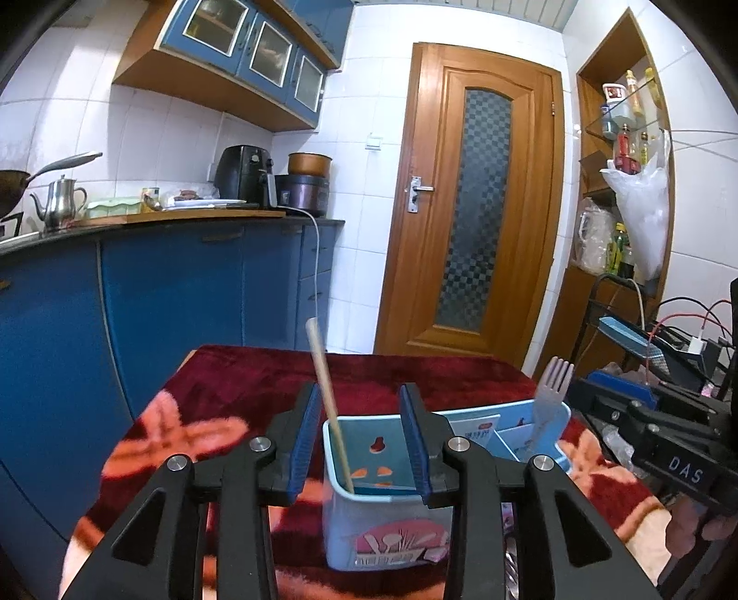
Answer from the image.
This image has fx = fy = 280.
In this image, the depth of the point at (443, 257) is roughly 1324 mm.
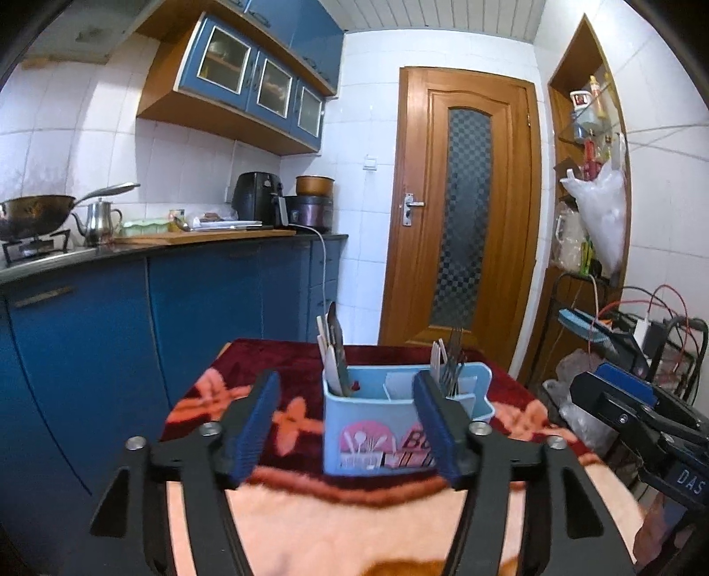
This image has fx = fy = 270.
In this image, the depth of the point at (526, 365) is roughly 1240 mm.
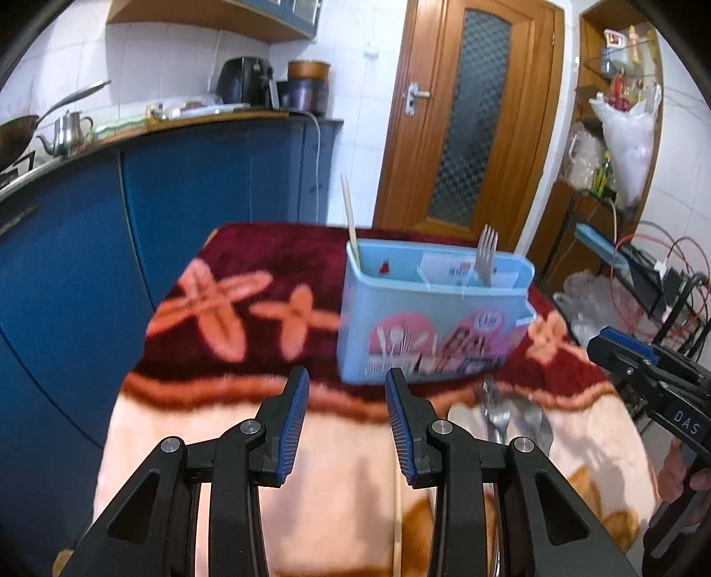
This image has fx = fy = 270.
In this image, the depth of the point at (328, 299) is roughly 316 mm.
